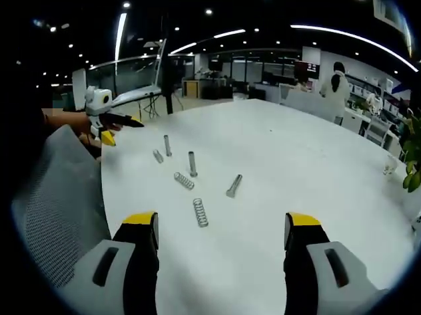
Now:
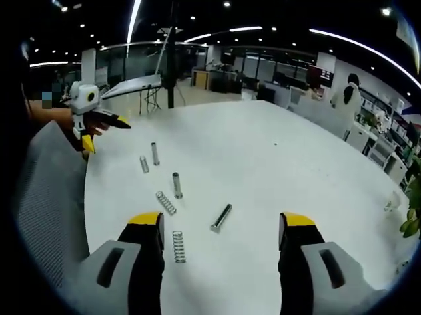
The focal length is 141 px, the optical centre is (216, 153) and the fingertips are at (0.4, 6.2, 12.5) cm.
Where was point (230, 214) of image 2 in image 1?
[241, 182]
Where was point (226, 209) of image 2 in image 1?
[237, 178]
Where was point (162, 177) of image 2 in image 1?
[177, 162]
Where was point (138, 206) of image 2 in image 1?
[157, 190]
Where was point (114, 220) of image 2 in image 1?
[136, 206]
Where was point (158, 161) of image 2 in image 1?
[171, 152]
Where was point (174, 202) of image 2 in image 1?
[191, 179]
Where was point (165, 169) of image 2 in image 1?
[179, 156]
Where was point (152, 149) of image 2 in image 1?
[165, 141]
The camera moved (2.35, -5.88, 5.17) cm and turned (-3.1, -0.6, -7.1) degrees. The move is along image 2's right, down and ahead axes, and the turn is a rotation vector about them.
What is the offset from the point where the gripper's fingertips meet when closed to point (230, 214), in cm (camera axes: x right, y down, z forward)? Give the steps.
In image 1: (241, 182)
Lens distortion: too large to triangulate
Depth by eye ≈ 23.8 cm
Right of the camera ≈ 2.4 cm
Down from the camera ≈ 11.0 cm
Offset = (right, down, depth) - fingertips = (2.4, 11.0, 23.8) - (0.4, 6.2, 12.5) = (2.0, 4.8, 11.3) cm
Would the fingertips close on that exact spot? no
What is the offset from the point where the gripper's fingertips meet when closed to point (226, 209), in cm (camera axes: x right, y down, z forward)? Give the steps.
In image 1: (237, 178)
Lens distortion: too large to triangulate
Depth by eye ≈ 23.7 cm
Right of the camera ≈ 1.8 cm
Down from the camera ≈ 10.0 cm
Offset = (right, down, depth) - fingertips = (1.8, 10.0, 23.7) - (0.4, 6.2, 12.5) = (1.4, 3.8, 11.2) cm
Would the fingertips close on that exact spot? no
